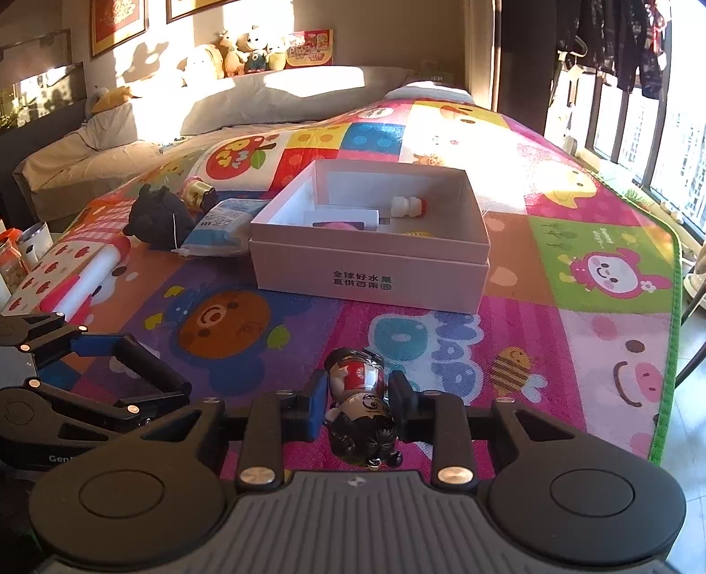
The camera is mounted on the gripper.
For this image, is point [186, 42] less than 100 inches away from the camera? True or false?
True.
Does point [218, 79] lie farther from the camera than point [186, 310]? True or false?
True.
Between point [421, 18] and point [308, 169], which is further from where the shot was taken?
Point [421, 18].
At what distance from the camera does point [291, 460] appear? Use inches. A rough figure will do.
~7 inches.
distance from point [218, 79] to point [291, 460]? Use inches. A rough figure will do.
~77 inches.
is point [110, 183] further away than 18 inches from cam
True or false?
True.
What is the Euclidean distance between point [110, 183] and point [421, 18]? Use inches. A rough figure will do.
~64 inches.
